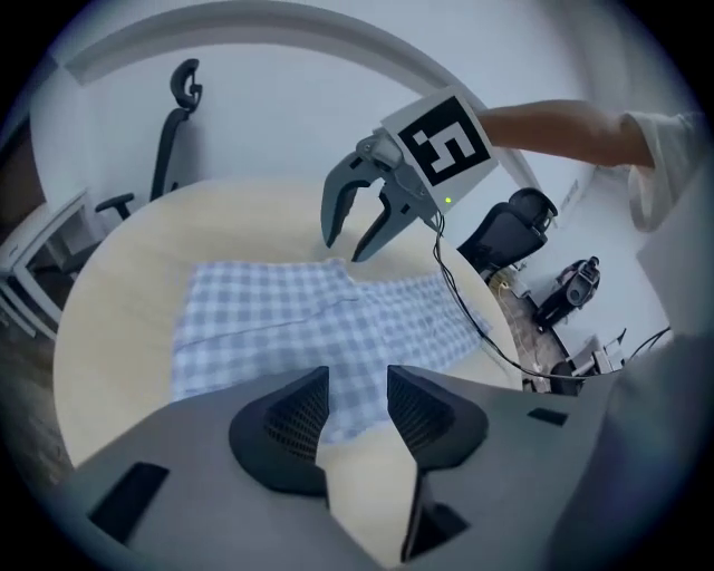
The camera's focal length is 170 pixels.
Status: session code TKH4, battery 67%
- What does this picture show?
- It shows a light round table with a blue and white checked cloth on it, with one gripper reaching over it and another in the foreground.
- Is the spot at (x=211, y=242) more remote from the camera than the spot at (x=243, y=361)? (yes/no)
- yes
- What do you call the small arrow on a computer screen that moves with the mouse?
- The cursor, or pointer
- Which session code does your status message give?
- The session code is TKH4.
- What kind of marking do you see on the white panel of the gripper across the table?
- A black and white square marker
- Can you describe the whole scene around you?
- A piece of checked fabric lies on a pale wooden table, with my gripper jaws in the foreground and another gripper, attached to someone's arm, above the fabric. Behind the table are dark office chairs and a white wall. Off to the right, there is more of the room, with a dark figure in the background.
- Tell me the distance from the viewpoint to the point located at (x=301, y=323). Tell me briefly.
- Around 19.2 centimetres.
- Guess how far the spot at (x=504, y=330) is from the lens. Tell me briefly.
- Maybe 31.9 centimetres.
